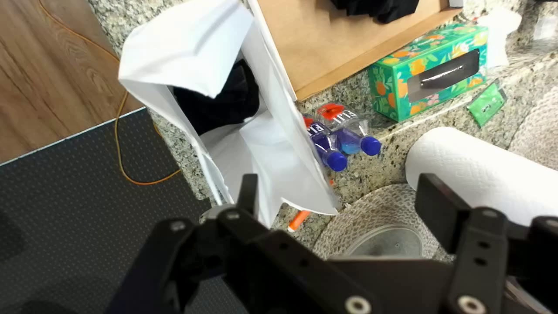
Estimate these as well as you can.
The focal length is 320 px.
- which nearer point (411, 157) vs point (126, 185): Point (411, 157)
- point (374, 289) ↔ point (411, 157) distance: 0.611 meters
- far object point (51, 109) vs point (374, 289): Point (51, 109)
